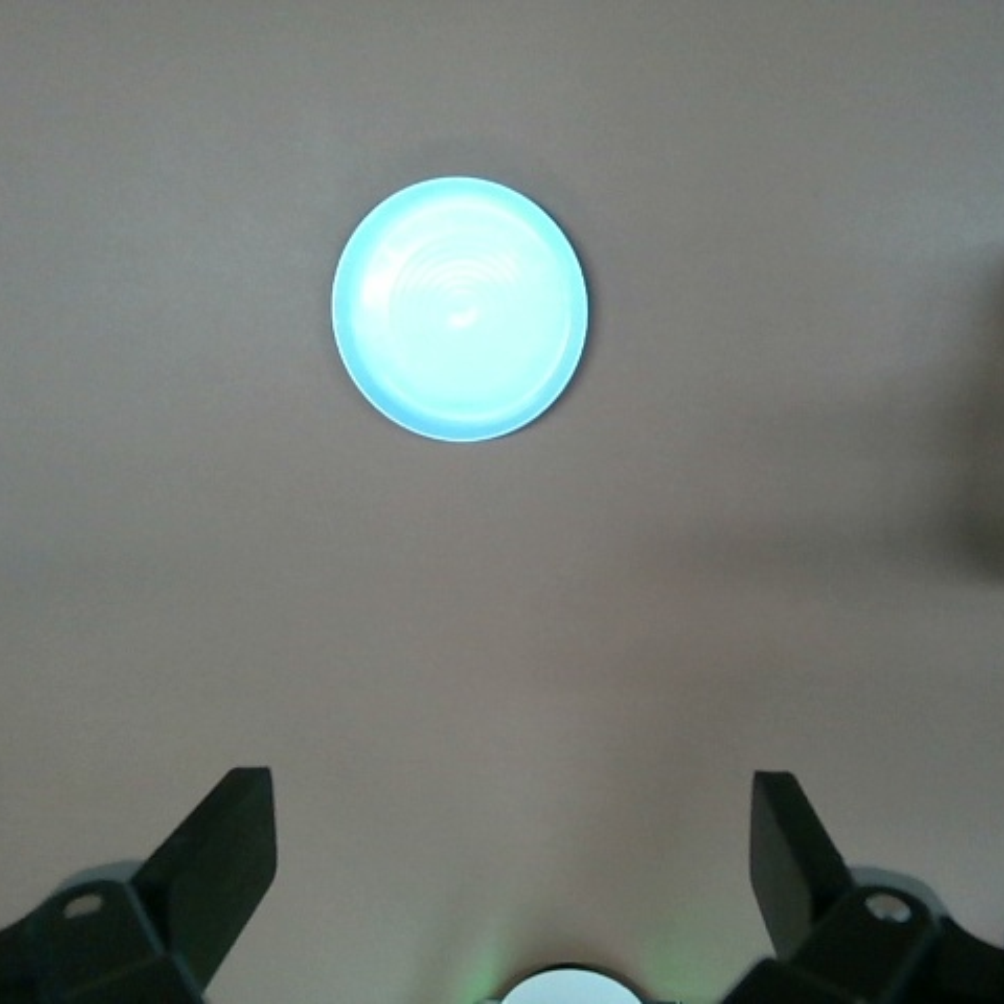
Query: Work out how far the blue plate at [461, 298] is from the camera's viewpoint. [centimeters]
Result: 58.5
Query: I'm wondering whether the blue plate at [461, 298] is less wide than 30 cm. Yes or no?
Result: Yes.
